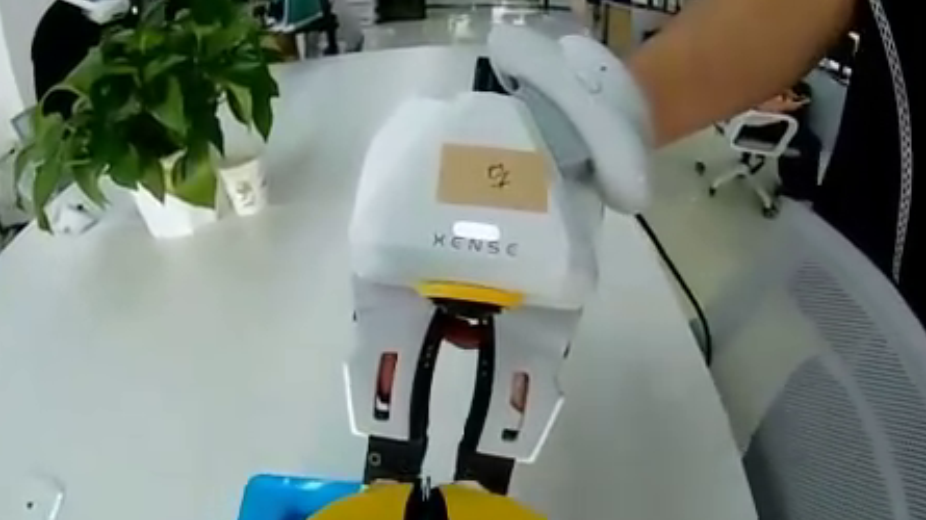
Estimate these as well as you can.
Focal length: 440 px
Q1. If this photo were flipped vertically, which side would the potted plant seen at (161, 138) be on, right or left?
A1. left

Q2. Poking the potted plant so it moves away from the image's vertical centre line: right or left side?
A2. right

